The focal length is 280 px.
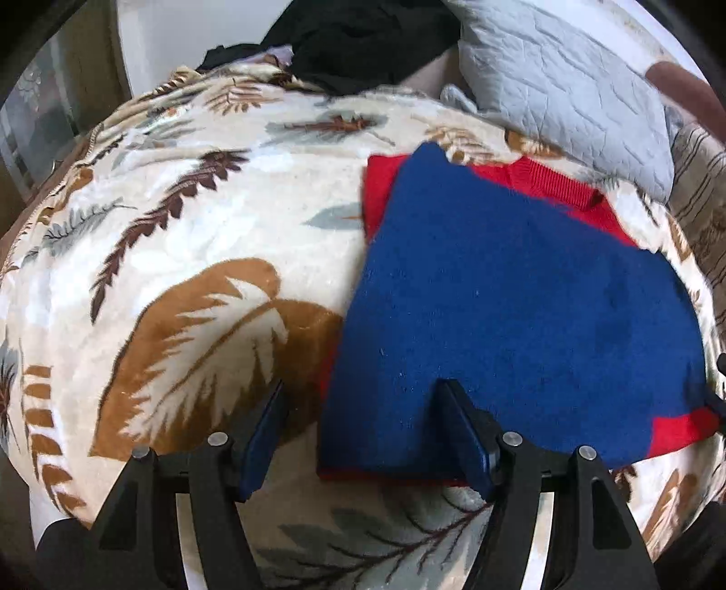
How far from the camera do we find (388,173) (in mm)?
197

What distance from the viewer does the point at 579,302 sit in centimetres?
13.3

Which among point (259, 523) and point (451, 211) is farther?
point (451, 211)

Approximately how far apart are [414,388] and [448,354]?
0.074 feet

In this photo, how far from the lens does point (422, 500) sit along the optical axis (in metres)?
0.098

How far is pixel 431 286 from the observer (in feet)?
0.435

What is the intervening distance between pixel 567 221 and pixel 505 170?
81 mm

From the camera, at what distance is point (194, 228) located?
0.556 ft

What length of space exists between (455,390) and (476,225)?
0.364 feet

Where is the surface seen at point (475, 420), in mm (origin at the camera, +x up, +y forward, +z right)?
(-36, 81, 37)

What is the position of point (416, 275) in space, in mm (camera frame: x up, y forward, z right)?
(18, 134, 27)

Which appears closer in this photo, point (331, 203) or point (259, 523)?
point (259, 523)

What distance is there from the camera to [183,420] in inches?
4.06

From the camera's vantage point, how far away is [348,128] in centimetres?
26.8

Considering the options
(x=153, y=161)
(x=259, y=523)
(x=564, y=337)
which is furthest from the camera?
(x=153, y=161)

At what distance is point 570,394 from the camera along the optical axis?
0.359ft

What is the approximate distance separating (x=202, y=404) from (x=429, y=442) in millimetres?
100

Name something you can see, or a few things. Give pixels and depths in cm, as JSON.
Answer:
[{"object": "leaf-patterned blanket", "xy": [181, 218], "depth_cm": 17.5}]
